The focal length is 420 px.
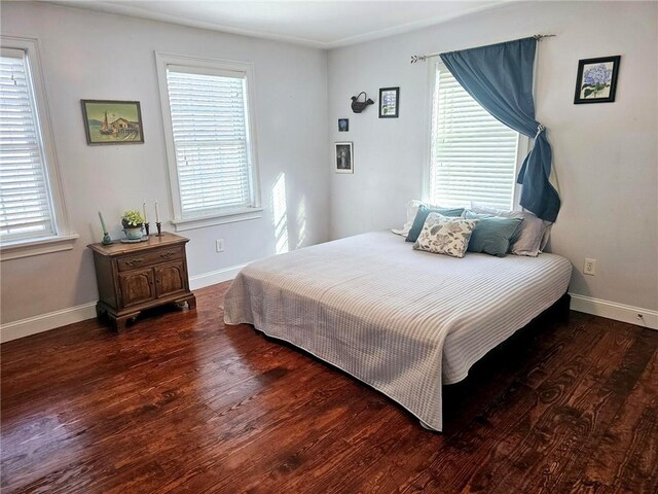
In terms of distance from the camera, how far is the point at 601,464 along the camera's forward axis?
180 cm

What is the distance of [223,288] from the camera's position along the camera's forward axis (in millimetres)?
4125

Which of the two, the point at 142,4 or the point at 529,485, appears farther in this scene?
the point at 142,4

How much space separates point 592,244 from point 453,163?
4.43 feet

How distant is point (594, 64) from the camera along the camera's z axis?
9.78 ft

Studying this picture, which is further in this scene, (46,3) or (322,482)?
(46,3)

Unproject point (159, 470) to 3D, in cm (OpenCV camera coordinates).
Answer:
(-74, 98, 183)

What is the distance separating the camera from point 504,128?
11.5 feet

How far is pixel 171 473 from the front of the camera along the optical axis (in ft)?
5.94

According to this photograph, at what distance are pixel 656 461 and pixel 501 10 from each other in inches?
127

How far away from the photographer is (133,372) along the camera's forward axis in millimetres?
2633

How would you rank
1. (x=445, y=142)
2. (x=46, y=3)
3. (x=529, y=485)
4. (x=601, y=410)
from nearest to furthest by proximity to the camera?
(x=529, y=485) → (x=601, y=410) → (x=46, y=3) → (x=445, y=142)

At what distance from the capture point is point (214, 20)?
356 centimetres

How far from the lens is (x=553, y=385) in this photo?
2389 millimetres

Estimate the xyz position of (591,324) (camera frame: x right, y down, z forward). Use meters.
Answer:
(1.99, 0.59, 3.14)

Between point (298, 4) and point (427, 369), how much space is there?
2829 millimetres

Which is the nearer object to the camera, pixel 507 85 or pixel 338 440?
pixel 338 440

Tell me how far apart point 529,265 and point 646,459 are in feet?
4.75

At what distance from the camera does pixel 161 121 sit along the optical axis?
3.66 meters

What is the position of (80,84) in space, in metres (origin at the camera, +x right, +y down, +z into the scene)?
(-1.90, -1.24, 3.18)

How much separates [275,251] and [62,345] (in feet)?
7.49

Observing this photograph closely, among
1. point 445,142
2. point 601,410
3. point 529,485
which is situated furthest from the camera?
point 445,142

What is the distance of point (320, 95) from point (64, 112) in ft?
8.77
